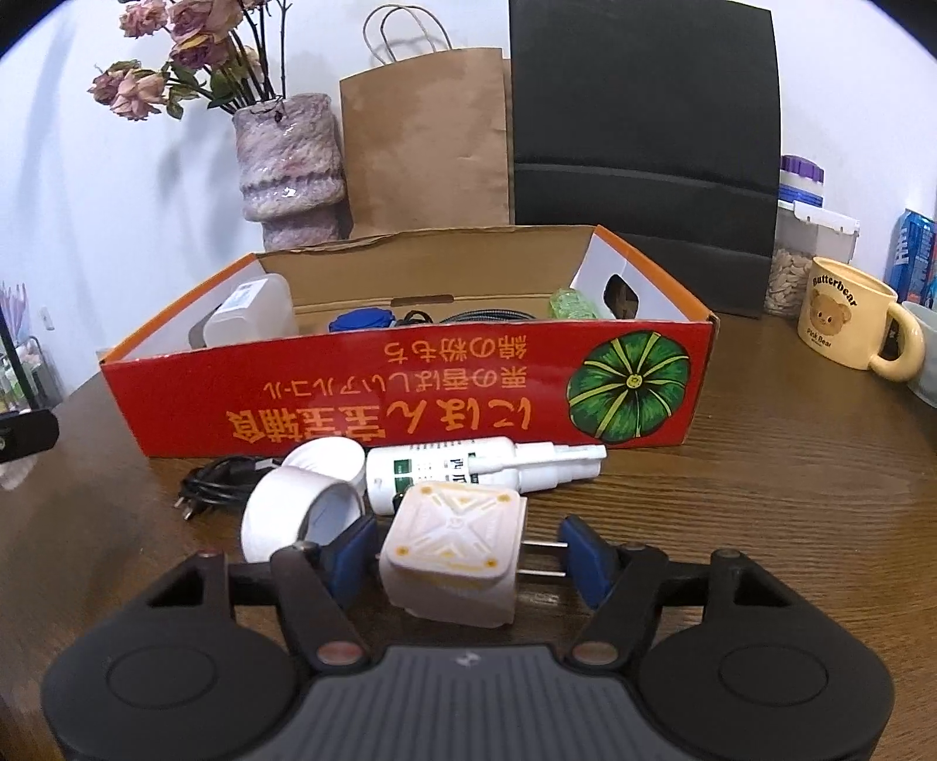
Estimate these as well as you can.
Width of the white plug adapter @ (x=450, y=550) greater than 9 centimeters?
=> No.
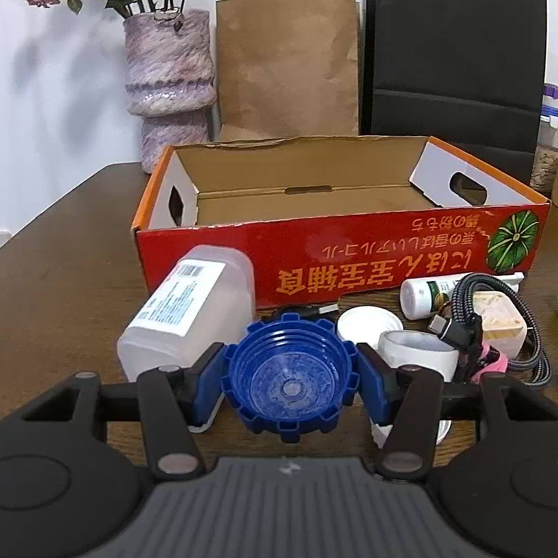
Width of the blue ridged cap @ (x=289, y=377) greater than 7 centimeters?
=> No.
